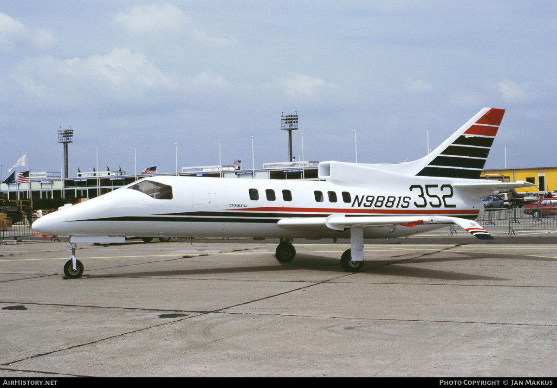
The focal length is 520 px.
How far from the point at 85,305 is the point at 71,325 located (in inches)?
74.5

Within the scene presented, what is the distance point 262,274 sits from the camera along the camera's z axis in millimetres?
14953

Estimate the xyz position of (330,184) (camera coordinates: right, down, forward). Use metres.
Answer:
(1.70, -0.32, 16.94)

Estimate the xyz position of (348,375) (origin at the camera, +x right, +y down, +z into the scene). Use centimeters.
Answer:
(78, 200, 574)

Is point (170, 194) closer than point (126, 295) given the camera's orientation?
No

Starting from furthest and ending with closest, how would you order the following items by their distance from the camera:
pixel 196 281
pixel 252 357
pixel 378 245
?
pixel 378 245
pixel 196 281
pixel 252 357

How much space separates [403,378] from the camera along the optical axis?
18.3ft

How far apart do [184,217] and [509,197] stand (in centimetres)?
6165

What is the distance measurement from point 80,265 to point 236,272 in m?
4.42

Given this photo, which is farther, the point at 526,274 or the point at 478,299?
the point at 526,274

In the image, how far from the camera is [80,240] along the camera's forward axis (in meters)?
14.1

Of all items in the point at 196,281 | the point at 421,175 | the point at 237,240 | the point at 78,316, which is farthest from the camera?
the point at 237,240

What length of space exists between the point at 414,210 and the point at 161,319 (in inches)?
417

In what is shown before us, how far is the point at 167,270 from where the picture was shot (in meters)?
16.2

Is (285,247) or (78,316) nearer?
(78,316)

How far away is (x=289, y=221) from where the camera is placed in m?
15.6

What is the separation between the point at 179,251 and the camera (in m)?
23.3

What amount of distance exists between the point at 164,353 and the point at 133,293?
17.3 ft

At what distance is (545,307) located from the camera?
9.39 m

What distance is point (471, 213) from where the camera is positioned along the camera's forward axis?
17.6 metres

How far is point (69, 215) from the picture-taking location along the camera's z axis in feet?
45.2

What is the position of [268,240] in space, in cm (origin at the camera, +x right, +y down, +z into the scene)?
(-58, 258, 2886)

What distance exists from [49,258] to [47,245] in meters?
8.56
